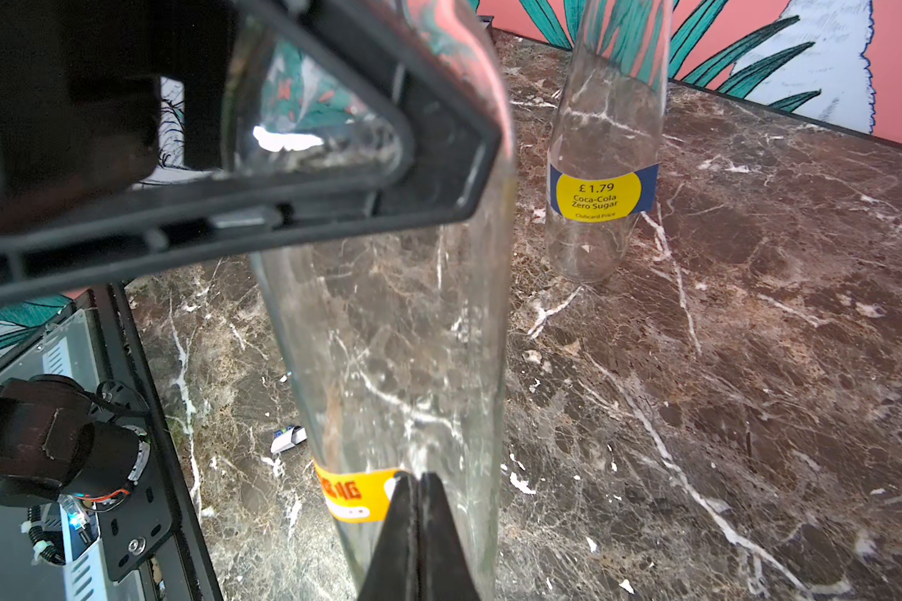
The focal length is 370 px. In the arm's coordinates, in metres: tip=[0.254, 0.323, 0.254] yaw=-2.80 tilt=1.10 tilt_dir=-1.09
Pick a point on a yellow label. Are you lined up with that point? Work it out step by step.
Yellow label: pixel (585, 200)
Where the gripper would land if it went straight down: (493, 539)
Gap right in the image ~ 0.098 m
Gap up in the image ~ 0.190 m
Image right, in the arm's axes = (cos(yaw), sin(yaw)) = (cos(-2.80), sin(-2.80)) = (-0.942, -0.335)
Image up, in the arm's axes = (-sin(yaw), cos(yaw)) = (0.335, -0.942)
Move = gap right * image right + gap up * image up = 0.098 * (-0.942, -0.335) + 0.190 * (0.335, -0.942) = (-0.029, -0.212) m
Goal = tip + move = (0.254, 0.323) + (-0.029, -0.212) = (0.225, 0.111) m
Distance to move = sqrt((-0.029)**2 + (-0.212)**2) = 0.214 m
Lined up (within 0.02 m)? 0.214 >= 0.02, so no
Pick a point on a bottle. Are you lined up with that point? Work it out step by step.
Bottle: pixel (611, 109)
Where the gripper would land if it went straight down: (493, 539)
Gap right in the image ~ 0.109 m
Gap up in the image ~ 0.198 m
Image right, in the arm's axes = (cos(yaw), sin(yaw)) = (cos(-2.80), sin(-2.80)) = (-0.942, -0.335)
Image up, in the arm's axes = (-sin(yaw), cos(yaw)) = (0.335, -0.942)
Move = gap right * image right + gap up * image up = 0.109 * (-0.942, -0.335) + 0.198 * (0.335, -0.942) = (-0.036, -0.223) m
Goal = tip + move = (0.254, 0.323) + (-0.036, -0.223) = (0.218, 0.100) m
Distance to move = sqrt((-0.036)**2 + (-0.223)**2) = 0.226 m
Lined up (within 0.02 m)? 0.226 >= 0.02, so no
